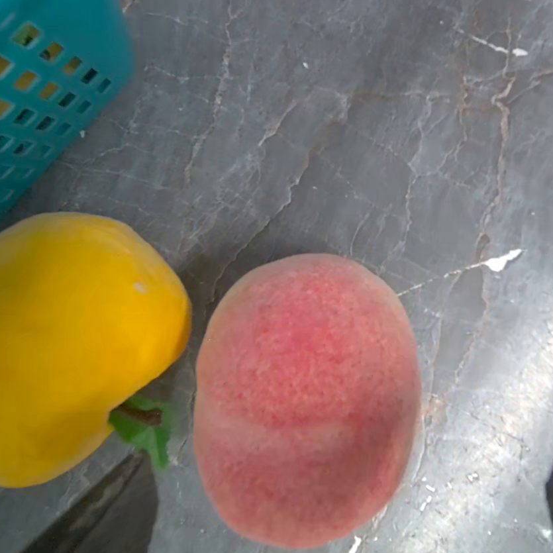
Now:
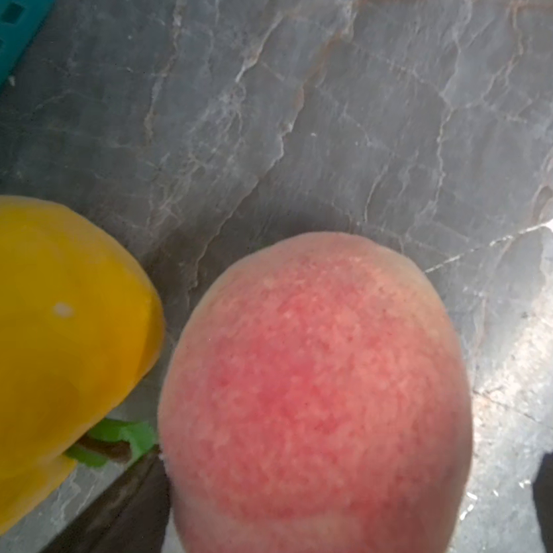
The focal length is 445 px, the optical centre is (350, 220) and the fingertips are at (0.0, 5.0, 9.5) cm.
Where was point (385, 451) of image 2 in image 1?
[372, 381]
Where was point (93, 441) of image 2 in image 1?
[133, 409]
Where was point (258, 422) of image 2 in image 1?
[291, 354]
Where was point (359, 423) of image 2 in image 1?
[357, 359]
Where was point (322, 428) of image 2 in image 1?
[334, 359]
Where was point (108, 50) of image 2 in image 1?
[162, 117]
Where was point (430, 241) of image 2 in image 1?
[399, 272]
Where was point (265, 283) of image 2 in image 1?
[290, 274]
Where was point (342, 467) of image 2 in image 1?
[346, 386]
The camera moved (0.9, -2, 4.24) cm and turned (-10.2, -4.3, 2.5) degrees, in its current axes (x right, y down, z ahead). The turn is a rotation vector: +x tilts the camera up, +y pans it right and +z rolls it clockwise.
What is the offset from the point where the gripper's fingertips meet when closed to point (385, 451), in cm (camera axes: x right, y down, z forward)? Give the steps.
Match in image 1: (372, 381)
Lens distortion: small
Corrected for the turn = (372, 381) rotated by (10.2, 4.3, -2.5) degrees = (409, 295)
Disparity in y = 295 − 451 = -156 px
Pixels from centre = 295 − 220 = 75 px
Depth = (focal length × move down − pixels from centre × move ahead) / disparity = (445 × (-2) − 75 × 4.24) / (-156) = (-890 − 318) / (-156) = -1208 / (-156) = 7.7 cm
Right of the camera ≈ 0.6 cm
Down from the camera ≈ 3.8 cm
From the fingertips = (right, down, depth) − fingertips = (0.6, 3.8, 7.7) − (0.0, 5.0, 9.5) = (0.6, -1.2, -1.8) cm
If I closed now, would that point be between the fingertips? no
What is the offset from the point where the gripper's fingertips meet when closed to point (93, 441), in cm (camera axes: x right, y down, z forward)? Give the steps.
Match in image 1: (133, 409)
Lens distortion: small
Corrected for the turn = (133, 409) rotated by (10.2, 4.3, -2.5) degrees = (190, 325)
Disparity in y = 325 − 441 = -116 px
Pixels from centre = 325 − 220 = 105 px
Depth = (focal length × move down − pixels from centre × move ahead) / disparity = (445 × (-2) − 105 × 4.24) / (-116) = (-890 − 445.2) / (-116) = -1335.2 / (-116) = 11.5 cm
Right of the camera ≈ -6.6 cm
Down from the camera ≈ 5.4 cm
From the fingertips = (right, down, depth) − fingertips = (-6.6, 5.4, 11.5) − (0.0, 5.0, 9.5) = (-6.6, 0.4, 2.0) cm
If I closed now, would that point be between the fingertips? no
